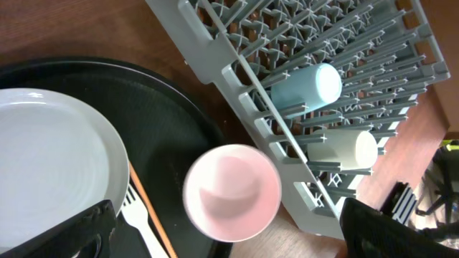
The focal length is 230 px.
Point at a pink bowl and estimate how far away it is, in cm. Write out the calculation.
Position in the image: (232, 186)
Opposite edges: (183, 193), (280, 193)
Size in the image = 280 - 183 = 97 px
Actual size ≈ 12.1 cm
Depth = focal length × actual size / size in the image = 230 × 12.1 / 97 = 28.7 cm
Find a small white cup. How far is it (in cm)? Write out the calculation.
Position in the image: (348, 147)
Opposite edges: (342, 130), (342, 169)
Size in the image = 169 - 130 = 39 px
Actual size ≈ 6.2 cm
Depth = focal length × actual size / size in the image = 230 × 6.2 / 39 = 36.6 cm
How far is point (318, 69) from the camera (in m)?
0.320
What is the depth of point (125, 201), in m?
0.283
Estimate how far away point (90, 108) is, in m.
0.266
